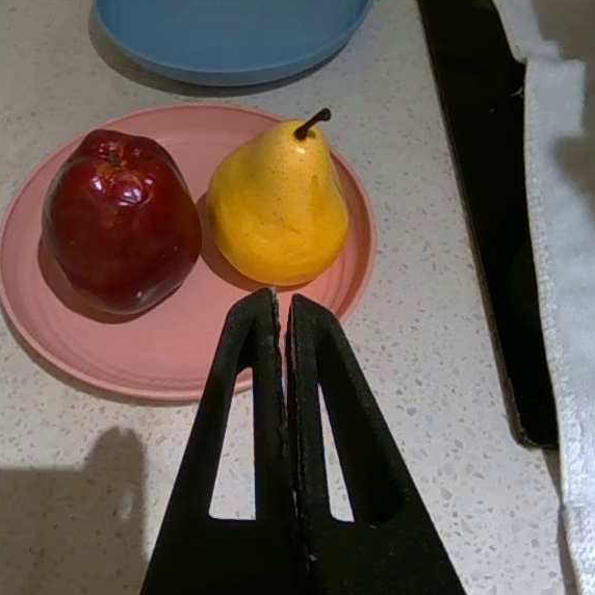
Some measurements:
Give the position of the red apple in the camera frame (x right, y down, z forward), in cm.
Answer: (-3.6, -5.7, 28.2)
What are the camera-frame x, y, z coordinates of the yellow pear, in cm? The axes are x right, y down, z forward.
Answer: (3.0, -6.6, 29.8)
